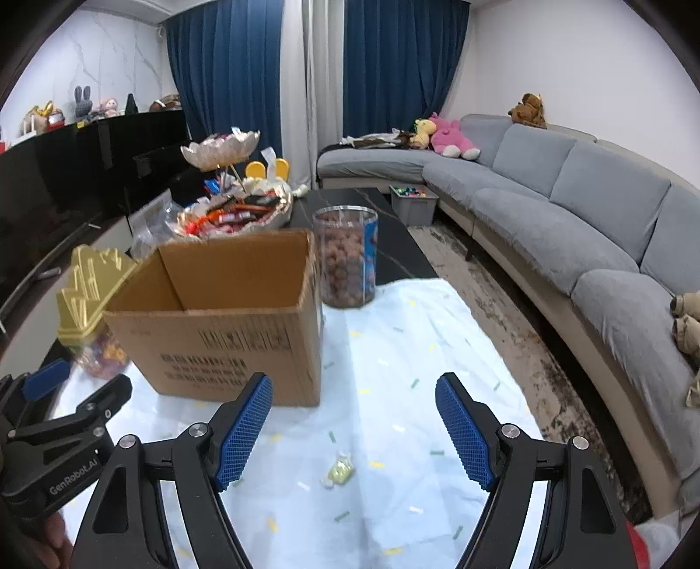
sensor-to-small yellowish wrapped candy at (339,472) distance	23 cm
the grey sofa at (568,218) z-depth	86 cm
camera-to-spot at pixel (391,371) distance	34 cm
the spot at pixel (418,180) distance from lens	177 cm
